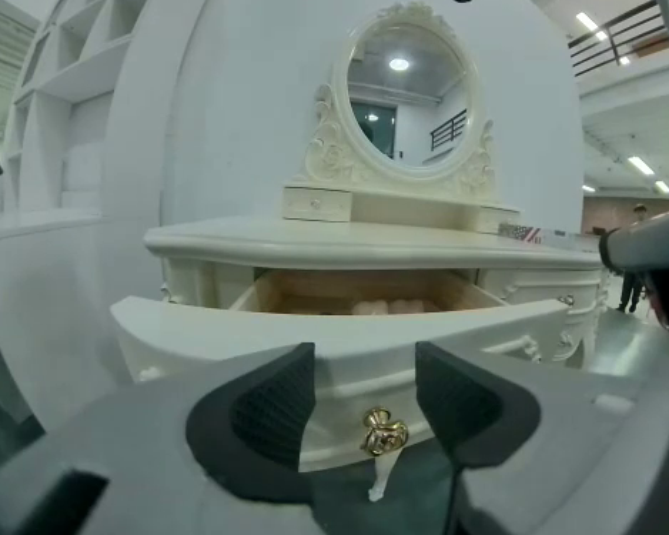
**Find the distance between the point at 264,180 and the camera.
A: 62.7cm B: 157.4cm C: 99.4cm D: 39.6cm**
A

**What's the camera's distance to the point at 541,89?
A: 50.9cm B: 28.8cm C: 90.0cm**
A

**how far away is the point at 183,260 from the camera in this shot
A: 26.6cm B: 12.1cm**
A

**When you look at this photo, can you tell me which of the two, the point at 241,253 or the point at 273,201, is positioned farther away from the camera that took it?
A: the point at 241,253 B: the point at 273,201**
B

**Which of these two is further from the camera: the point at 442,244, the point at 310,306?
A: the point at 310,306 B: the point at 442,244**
A

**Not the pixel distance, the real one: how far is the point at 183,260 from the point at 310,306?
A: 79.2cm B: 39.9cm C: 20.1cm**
C

